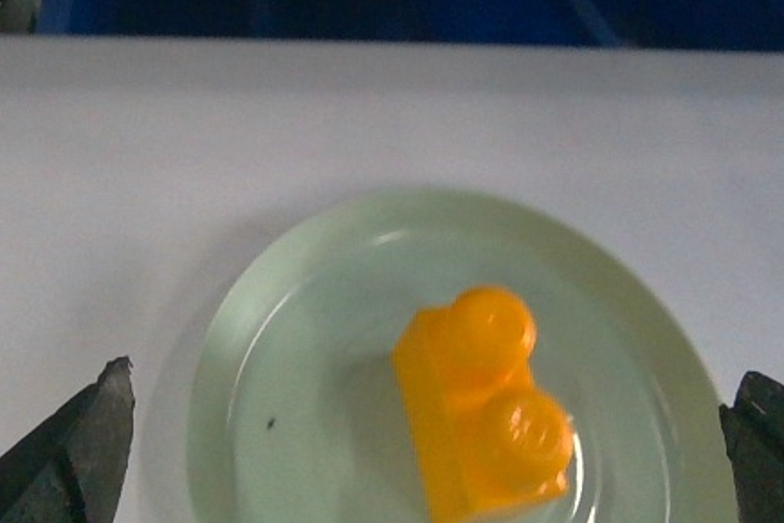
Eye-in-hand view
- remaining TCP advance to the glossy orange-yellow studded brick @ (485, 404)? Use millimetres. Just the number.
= 80
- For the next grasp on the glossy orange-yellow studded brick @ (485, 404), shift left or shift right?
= right
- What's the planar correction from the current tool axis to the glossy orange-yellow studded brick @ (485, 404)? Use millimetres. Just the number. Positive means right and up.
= [26, -74]
